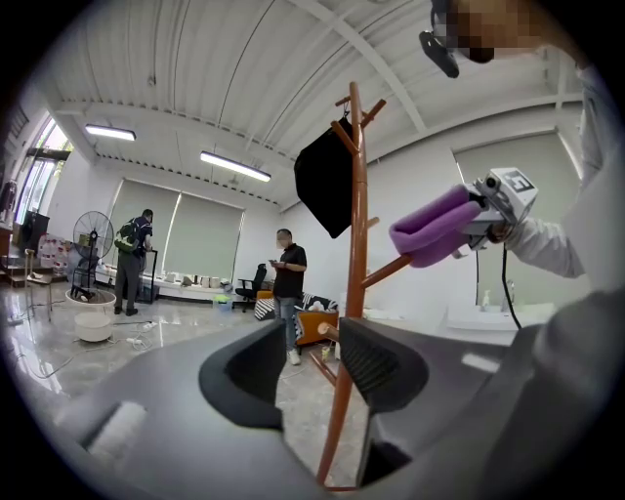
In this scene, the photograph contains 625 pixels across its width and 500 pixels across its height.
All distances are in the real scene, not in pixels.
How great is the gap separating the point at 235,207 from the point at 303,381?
3880 mm

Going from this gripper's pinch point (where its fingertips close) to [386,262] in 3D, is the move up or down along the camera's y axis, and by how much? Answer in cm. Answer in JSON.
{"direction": "down", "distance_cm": 10.8}

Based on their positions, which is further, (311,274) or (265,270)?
(265,270)

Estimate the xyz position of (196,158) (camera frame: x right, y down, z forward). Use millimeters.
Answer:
(-2289, -1734, 2121)

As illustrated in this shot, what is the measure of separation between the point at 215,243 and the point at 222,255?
0.334m

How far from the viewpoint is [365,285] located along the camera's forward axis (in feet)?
0.801

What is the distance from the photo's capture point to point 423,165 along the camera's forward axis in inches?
54.70

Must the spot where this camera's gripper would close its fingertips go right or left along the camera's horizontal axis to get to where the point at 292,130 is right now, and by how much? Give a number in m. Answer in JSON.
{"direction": "left", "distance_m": 0.322}

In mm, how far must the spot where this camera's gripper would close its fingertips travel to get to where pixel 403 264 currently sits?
164

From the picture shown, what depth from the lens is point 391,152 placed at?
175.4cm

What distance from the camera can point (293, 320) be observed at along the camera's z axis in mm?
1609

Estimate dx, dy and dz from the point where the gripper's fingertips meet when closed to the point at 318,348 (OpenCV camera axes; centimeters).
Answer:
(3.6, 129.5, 165.6)

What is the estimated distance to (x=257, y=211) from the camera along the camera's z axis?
12.451 feet

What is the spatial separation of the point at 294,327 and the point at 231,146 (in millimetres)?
2573

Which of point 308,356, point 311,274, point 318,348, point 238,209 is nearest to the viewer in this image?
point 308,356

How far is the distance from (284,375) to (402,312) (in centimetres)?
134.7

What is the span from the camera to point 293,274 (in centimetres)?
165.9

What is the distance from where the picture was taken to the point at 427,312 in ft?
3.818

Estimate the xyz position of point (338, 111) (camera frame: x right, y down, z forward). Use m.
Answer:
(0.269, -1.614, 1.358)

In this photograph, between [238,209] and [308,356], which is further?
[238,209]

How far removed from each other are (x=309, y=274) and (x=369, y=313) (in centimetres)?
159.9

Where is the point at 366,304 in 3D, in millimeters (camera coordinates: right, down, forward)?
(609, 667, 1643)

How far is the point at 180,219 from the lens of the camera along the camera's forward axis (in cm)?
271.0

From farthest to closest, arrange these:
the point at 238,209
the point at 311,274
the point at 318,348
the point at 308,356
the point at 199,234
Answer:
the point at 238,209 → the point at 199,234 → the point at 311,274 → the point at 318,348 → the point at 308,356

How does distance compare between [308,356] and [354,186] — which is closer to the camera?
[354,186]

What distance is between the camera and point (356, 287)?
0.815 ft

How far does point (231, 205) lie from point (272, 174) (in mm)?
1515
